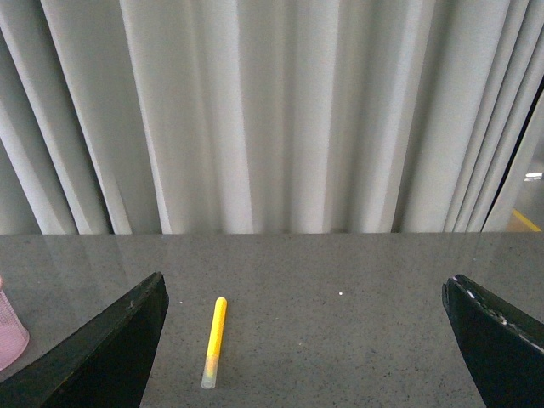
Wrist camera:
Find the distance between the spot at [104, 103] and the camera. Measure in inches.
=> 22.4
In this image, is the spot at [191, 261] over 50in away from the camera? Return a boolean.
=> false
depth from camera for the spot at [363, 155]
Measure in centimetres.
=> 63.7
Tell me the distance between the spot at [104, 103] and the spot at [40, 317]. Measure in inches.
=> 13.8
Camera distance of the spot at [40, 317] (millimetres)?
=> 490
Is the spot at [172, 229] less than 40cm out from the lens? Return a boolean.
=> false
